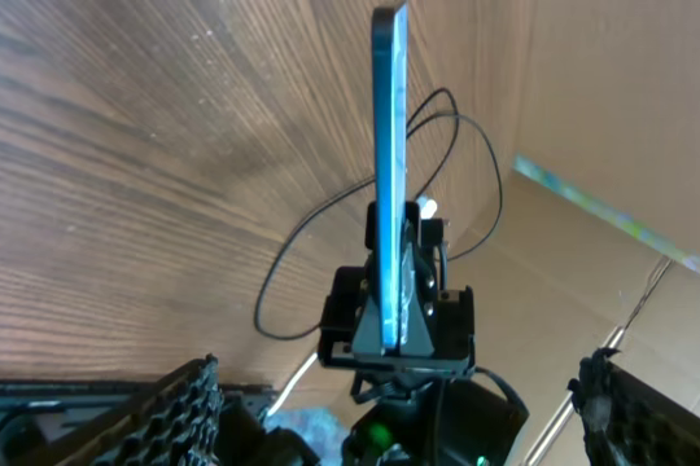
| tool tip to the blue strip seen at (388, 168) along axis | 3 in |
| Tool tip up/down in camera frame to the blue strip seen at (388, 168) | up |
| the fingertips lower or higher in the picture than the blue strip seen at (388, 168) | lower |
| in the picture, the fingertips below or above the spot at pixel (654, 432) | above |
